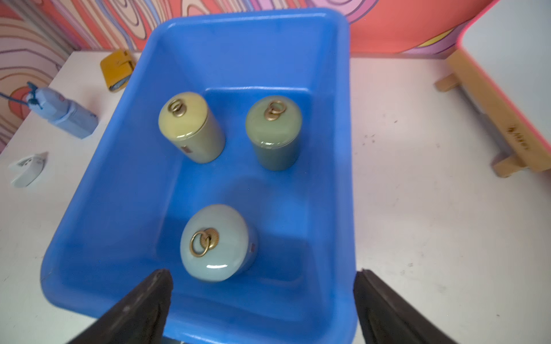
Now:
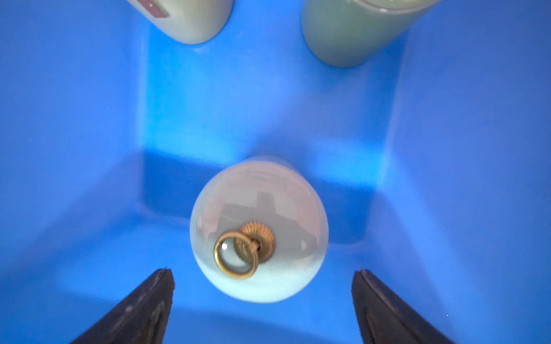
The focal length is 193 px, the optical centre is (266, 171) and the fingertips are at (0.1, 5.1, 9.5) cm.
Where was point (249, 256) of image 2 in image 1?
[205, 244]
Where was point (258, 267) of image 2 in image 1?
[210, 253]
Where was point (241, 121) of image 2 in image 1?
[222, 198]
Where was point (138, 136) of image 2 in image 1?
[161, 207]
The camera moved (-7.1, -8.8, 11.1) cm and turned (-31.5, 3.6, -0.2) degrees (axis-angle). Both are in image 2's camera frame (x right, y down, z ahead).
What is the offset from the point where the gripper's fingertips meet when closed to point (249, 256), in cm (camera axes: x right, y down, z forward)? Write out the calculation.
In image 1: (205, 244)
Lens distortion: small
With the camera's turn undone = (205, 244) rotated by (31.5, -3.6, 0.2) degrees = (194, 134)
Parallax in y = 134 - 256 = -122 px
Pixels from centre = 134 - 171 = -37 px
Depth = (focal length * move down - pixels from centre * move ahead) / parallax = (193 * (-8.8) - (-37) * 11.1) / (-122) = (-1698.4 - (-410.7)) / (-122) = -1287.7 / (-122) = 10.6 cm
Right of the camera ≈ -0.9 cm
Down from the camera ≈ 4.3 cm
Offset = (right, down, depth) - fingertips = (-0.9, 4.3, 10.6) - (0.1, 5.1, 9.5) = (-1.0, -0.8, 1.1) cm
Between the fingers? maybe
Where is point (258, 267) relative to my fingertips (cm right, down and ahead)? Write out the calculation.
In image 1: (210, 253)
Lens distortion: small
With the camera's turn undone = (210, 253) rotated by (31.5, -3.6, 0.2) degrees = (201, 142)
Parallax in y = 142 - 267 = -125 px
Pixels from centre = 142 - 171 = -29 px
Depth = (focal length * move down - pixels from centre * move ahead) / parallax = (193 * (-8.8) - (-29) * 11.1) / (-125) = (-1698.4 - (-321.9)) / (-125) = -1376.5 / (-125) = 11.0 cm
Right of the camera ≈ -0.4 cm
Down from the camera ≈ 5.1 cm
Offset = (right, down, depth) - fingertips = (-0.4, 5.1, 11.0) - (0.1, 5.1, 9.5) = (-0.5, 0.0, 1.5) cm
Between the fingers? maybe
